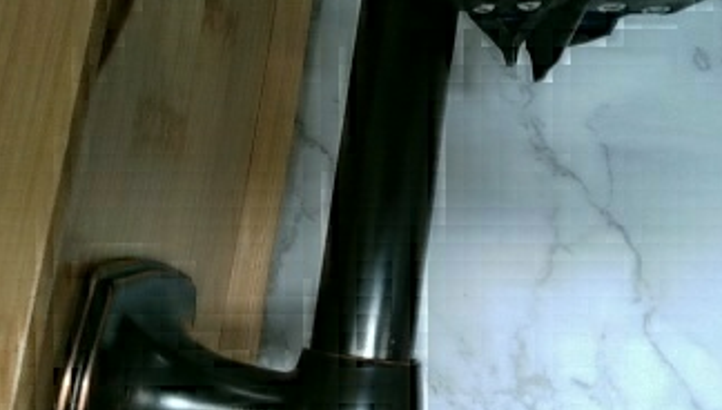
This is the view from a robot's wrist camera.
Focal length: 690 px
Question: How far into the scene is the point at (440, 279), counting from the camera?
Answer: 213 millimeters

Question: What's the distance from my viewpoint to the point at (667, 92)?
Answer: 212 millimeters

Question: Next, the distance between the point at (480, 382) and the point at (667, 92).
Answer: 108 millimeters

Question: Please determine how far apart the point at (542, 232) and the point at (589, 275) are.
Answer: 19 millimeters

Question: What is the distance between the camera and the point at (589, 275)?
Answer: 208 millimeters

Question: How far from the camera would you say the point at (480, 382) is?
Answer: 207 millimeters

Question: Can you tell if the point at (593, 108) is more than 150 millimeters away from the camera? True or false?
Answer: true

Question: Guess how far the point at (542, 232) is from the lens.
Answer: 211 millimeters

